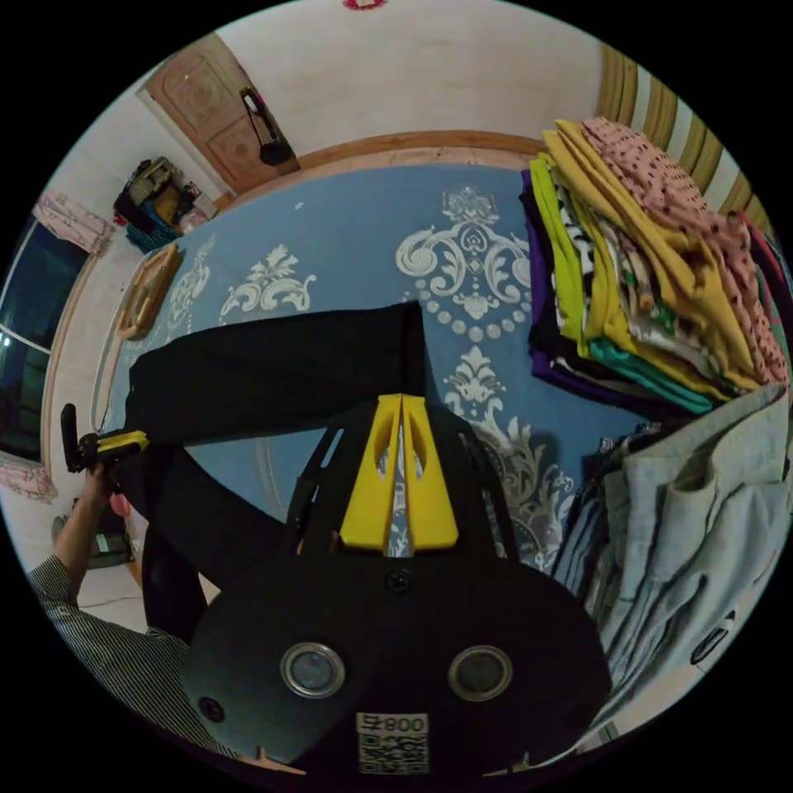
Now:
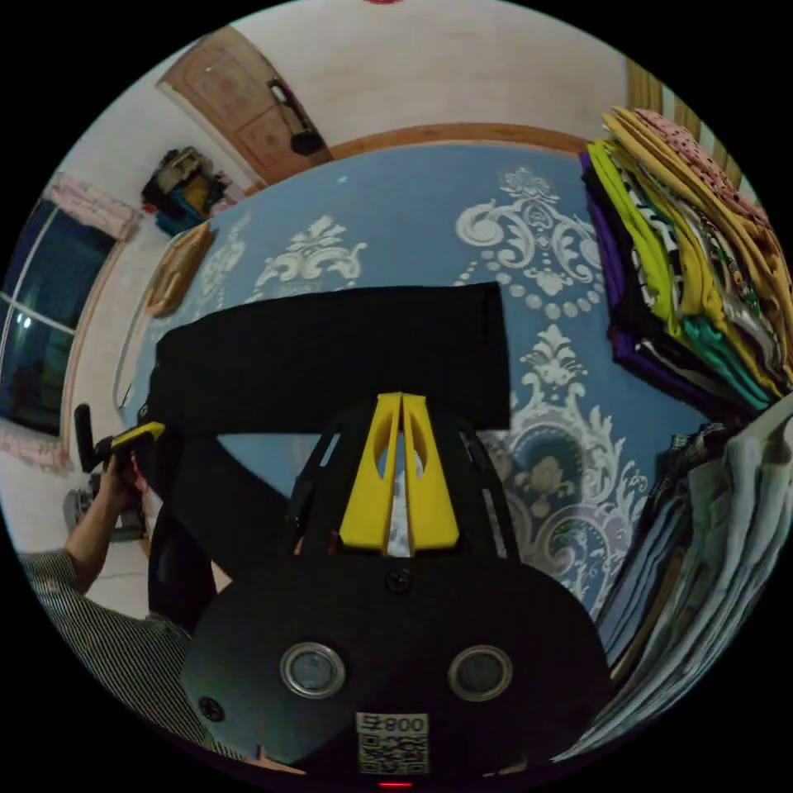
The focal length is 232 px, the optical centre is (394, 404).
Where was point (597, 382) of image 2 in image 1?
[517, 396]
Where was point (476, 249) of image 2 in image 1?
[411, 279]
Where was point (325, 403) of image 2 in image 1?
[283, 424]
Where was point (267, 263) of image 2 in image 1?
[230, 291]
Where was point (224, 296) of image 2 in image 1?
[192, 323]
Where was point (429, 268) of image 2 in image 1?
[368, 299]
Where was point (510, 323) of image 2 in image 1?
[436, 348]
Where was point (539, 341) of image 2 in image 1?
[461, 363]
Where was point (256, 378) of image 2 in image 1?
[225, 403]
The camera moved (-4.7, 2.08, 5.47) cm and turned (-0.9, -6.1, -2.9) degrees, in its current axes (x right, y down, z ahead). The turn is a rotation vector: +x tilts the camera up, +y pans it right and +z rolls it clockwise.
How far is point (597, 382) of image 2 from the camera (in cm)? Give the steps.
Match in image 1: (517, 396)
Lens distortion: too large to triangulate
Depth ~ 21.5 cm
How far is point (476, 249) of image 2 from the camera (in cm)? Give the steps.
Match in image 1: (411, 279)
Lens distortion: too large to triangulate
Depth ~ 29.0 cm
